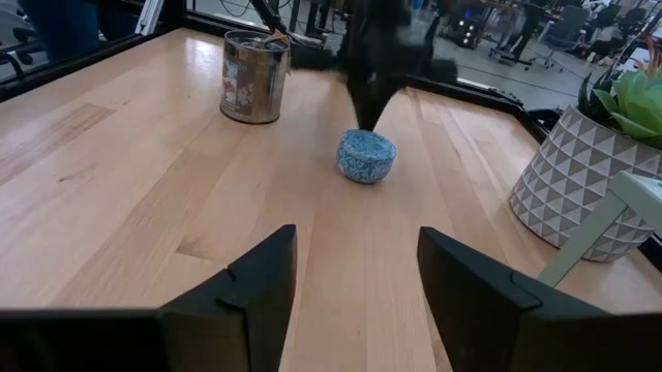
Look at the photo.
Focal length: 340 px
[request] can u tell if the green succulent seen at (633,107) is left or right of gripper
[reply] Right, no doubt.
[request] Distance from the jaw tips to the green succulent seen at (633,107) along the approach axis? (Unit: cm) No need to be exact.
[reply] About 19 cm, forward only.
